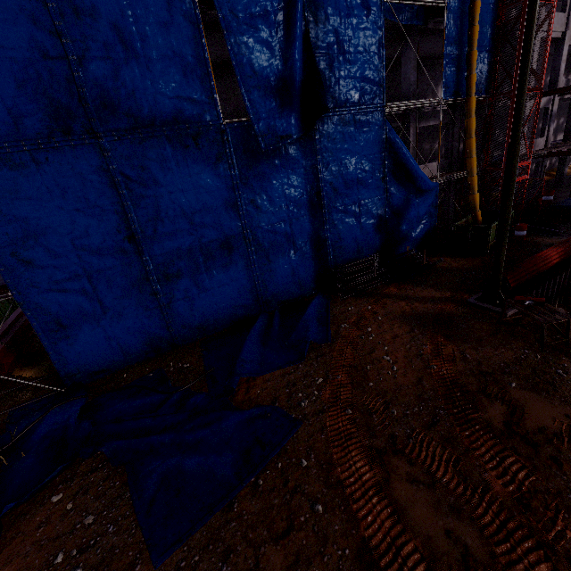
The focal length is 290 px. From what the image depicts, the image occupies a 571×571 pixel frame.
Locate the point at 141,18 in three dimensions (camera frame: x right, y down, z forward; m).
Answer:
(-4.34, -8.04, 8.59)

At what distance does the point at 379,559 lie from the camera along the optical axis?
15.8ft

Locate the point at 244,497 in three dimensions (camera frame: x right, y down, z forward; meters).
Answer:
(-0.89, 4.54, 6.11)

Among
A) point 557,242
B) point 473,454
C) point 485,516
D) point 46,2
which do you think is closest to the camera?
point 485,516

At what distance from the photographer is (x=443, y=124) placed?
23.4 m

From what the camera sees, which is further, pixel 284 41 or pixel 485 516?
pixel 284 41

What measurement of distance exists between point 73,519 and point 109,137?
10.2 meters

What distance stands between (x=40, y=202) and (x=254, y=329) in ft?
26.8

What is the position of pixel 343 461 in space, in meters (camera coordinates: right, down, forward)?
(1.32, 3.98, 6.45)

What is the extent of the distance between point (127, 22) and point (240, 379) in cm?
1147

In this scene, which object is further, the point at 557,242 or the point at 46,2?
the point at 557,242

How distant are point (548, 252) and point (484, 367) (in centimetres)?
867

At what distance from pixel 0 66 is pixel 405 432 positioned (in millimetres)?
14052

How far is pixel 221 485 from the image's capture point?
640cm

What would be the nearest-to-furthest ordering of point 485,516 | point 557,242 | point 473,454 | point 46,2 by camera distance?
point 485,516
point 473,454
point 46,2
point 557,242

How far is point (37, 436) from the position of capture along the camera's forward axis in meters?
8.34

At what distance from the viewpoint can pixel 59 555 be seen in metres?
5.62

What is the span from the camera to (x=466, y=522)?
17.0 ft

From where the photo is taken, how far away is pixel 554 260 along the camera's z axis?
12867 mm

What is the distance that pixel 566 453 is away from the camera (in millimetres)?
5875

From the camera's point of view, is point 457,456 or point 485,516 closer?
point 485,516

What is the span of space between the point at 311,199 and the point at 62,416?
39.5 ft

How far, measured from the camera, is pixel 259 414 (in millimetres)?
7953
